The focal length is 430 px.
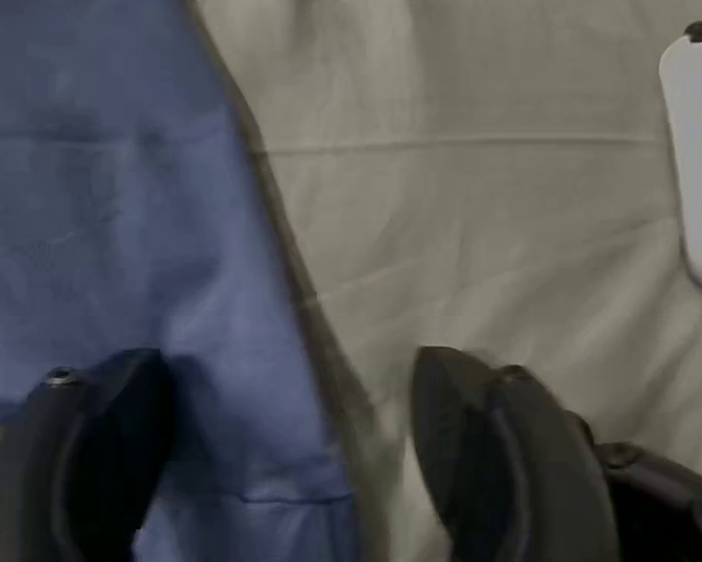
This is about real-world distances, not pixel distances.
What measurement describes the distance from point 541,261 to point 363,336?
5.2 centimetres

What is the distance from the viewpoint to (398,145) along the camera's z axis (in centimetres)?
10.8

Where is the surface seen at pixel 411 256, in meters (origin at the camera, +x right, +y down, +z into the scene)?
(0.015, -0.006, 0.104)

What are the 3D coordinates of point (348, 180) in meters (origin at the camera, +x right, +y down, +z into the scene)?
(0.000, -0.025, 0.104)

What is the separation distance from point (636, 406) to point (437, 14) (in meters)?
0.142

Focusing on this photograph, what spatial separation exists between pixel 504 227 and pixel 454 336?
0.031m

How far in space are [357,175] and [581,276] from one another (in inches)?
2.73

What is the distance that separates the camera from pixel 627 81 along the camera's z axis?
0.128 metres

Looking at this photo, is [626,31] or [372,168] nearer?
[372,168]

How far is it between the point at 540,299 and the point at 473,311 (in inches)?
0.79

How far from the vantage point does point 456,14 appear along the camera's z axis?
0.387 feet

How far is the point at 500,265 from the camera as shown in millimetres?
108

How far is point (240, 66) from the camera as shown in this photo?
106 millimetres

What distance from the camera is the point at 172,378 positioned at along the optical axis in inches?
4.16

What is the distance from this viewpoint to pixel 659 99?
13.0cm

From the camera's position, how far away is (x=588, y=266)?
11.3cm

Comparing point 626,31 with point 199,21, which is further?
point 626,31

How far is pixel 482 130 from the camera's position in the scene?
0.113m

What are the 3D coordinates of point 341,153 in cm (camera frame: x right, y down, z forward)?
(-0.2, -3.2, 10.5)

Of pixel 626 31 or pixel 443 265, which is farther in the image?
pixel 626 31
